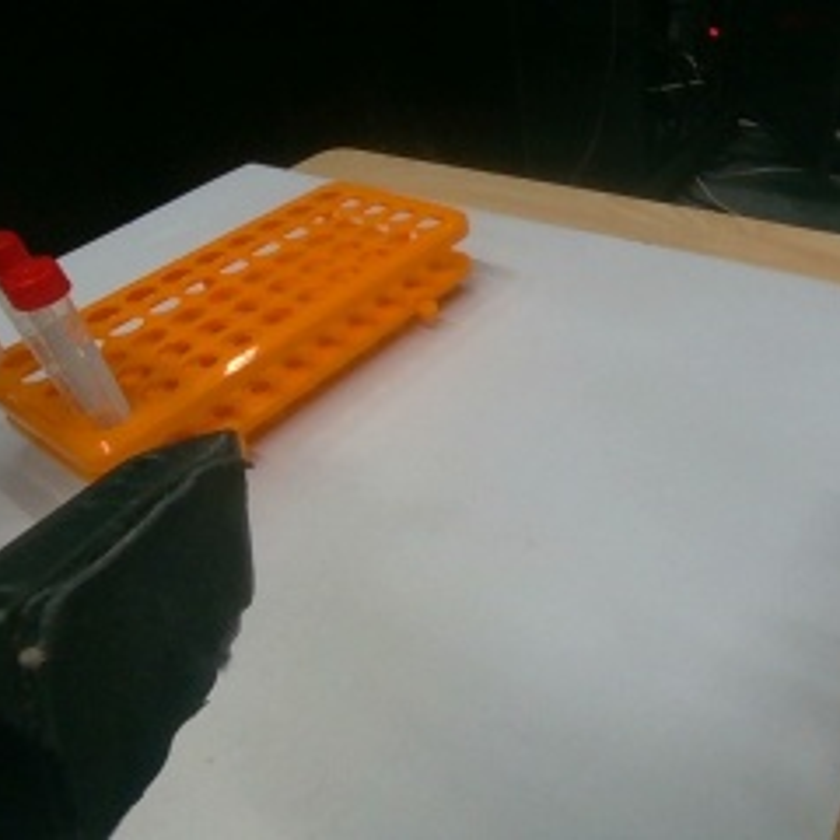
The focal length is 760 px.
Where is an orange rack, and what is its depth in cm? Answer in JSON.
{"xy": [243, 323], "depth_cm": 37.1}
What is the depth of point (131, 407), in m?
0.33
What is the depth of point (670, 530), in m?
0.31
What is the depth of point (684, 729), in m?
0.24
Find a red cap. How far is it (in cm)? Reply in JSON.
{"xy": [33, 281], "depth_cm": 27.0}
